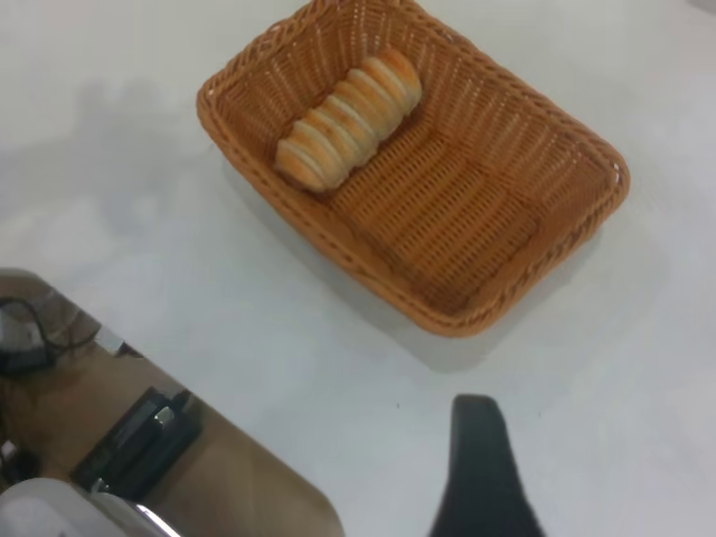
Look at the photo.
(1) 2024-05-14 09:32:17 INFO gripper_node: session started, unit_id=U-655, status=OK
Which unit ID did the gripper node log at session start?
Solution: The gripper node logged unit ID U-655.
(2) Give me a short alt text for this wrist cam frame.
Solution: Bread roll in a wicker basket
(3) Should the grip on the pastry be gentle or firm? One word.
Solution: Gentle
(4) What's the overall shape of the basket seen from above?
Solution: Rectangular with rounded corners
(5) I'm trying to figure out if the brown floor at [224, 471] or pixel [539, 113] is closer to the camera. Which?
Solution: Pixel [539, 113].
